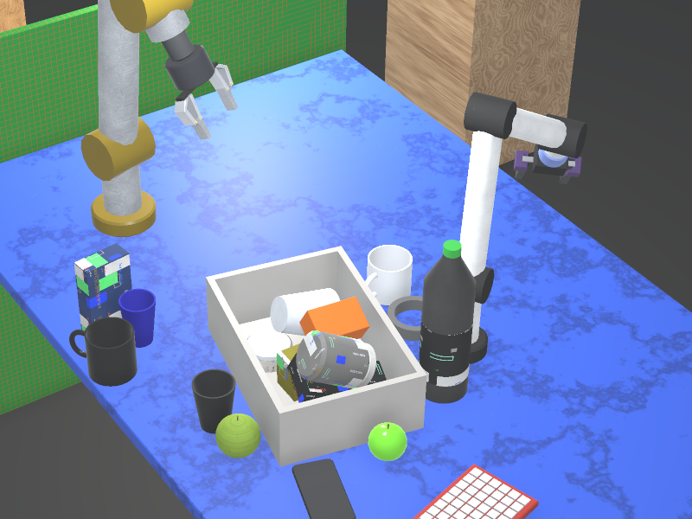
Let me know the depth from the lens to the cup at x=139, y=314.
2.84 meters.
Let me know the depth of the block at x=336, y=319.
2.77 meters.
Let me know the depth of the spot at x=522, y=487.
2.64 meters.
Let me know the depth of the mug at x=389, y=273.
2.96 meters.
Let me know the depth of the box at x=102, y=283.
2.84 meters.
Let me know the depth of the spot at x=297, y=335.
2.93 meters.
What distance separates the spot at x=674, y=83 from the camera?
4.95 meters.
